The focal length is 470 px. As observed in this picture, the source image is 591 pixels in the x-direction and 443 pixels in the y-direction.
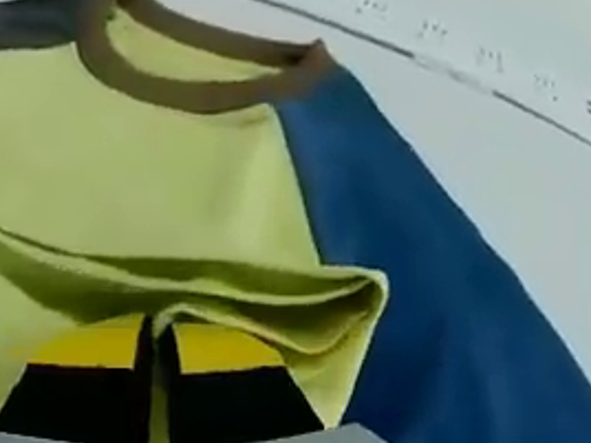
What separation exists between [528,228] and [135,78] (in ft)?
0.649

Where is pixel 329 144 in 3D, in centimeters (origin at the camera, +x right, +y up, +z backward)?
(1.5, 3.2, -19.9)

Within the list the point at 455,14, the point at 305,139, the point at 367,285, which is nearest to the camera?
the point at 367,285

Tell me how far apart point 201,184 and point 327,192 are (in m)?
0.049

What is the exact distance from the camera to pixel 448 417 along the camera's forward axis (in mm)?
143

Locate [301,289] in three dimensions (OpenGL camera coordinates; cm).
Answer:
(0.2, -2.0, -13.7)

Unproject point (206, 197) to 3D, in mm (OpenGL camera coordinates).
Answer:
(-33, 9, -172)

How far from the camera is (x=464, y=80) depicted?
9.89 inches

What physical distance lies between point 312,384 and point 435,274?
6.6cm

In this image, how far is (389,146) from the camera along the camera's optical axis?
8.10 inches

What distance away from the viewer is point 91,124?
0.181 metres

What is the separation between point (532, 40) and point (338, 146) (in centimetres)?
20.8

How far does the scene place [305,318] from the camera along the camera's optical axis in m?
0.140

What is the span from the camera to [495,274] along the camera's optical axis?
17.9cm

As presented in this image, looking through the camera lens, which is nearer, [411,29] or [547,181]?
[547,181]

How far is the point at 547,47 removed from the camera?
0.968ft

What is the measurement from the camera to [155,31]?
0.747 ft

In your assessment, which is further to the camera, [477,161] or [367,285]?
[477,161]

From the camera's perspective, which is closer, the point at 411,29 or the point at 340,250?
the point at 340,250

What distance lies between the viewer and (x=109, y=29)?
0.730 ft

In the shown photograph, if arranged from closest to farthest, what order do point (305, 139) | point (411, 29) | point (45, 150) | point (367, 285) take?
1. point (367, 285)
2. point (45, 150)
3. point (305, 139)
4. point (411, 29)

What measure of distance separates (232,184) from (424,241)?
7.9 centimetres

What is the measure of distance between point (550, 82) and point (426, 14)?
98mm
